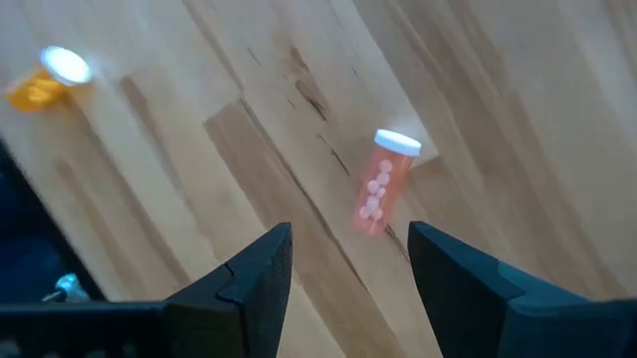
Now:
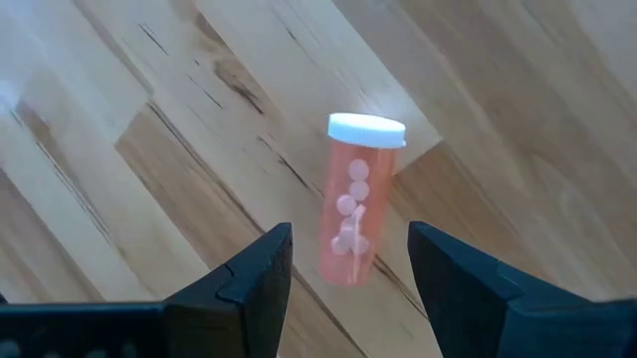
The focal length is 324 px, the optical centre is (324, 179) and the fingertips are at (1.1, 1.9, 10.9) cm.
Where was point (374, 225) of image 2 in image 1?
[389, 202]
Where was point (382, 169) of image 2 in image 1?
[402, 168]
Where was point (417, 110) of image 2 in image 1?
[425, 132]
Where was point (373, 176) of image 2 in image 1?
[395, 171]
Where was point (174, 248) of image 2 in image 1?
[236, 204]
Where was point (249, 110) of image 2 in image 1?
[316, 116]
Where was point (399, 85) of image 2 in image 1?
[417, 115]
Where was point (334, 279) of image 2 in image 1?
[357, 232]
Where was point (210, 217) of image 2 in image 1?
[271, 185]
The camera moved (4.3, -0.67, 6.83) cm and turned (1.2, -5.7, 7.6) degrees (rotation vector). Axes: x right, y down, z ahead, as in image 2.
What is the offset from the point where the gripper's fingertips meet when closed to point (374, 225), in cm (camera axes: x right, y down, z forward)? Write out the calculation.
Same point in image 1: (389, 202)
Lens distortion: small
With the camera's turn undone = (389, 202) rotated by (-1.2, 5.7, -7.6) degrees = (426, 198)
Disparity in x = 426 − 374 = 52 px
Pixels from centre = 426 − 324 = 102 px
Depth = (focal length × move right − pixels from centre × move ahead) / disparity = (324 × 4.3 − 102 × 6.83) / 52 = (1393.2 − 696.66) / 52 = 696.54 / 52 = 13.4 cm
Right of the camera = (x − centre x) × depth / focal length = (374 − 324) × 13.4 / 324 = 2.1 cm
Down from the camera = (y − centre y) × depth / focal length = (225 − 179) × 13.4 / 324 = 1.9 cm
Offset = (right, down, depth) − fingertips = (2.1, 1.9, 13.4) − (1.1, 1.9, 10.9) = (1.0, 0.0, 2.5) cm
If I closed now, would that point be between the fingertips? no
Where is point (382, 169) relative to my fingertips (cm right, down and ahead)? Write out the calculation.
Same point in image 1: (402, 168)
Lens distortion: small
With the camera's turn undone = (402, 168) rotated by (-1.2, 5.7, -7.6) degrees = (435, 162)
Disparity in x = 435 − 382 = 53 px
Pixels from centre = 435 − 324 = 111 px
Depth = (focal length × move right − pixels from centre × move ahead) / disparity = (324 × 4.3 − 111 × 6.83) / 53 = (1393.2 − 758.13) / 53 = 635.07 / 53 = 12.0 cm
Right of the camera = (x − centre x) × depth / focal length = (382 − 324) × 12.0 / 324 = 2.1 cm
Down from the camera = (y − centre y) × depth / focal length = (169 − 179) × 12.0 / 324 = -0.4 cm
Offset = (right, down, depth) − fingertips = (2.1, -0.4, 12.0) − (1.1, 1.9, 10.9) = (1.0, -2.3, 1.1) cm
If I closed now, would that point be between the fingertips? no
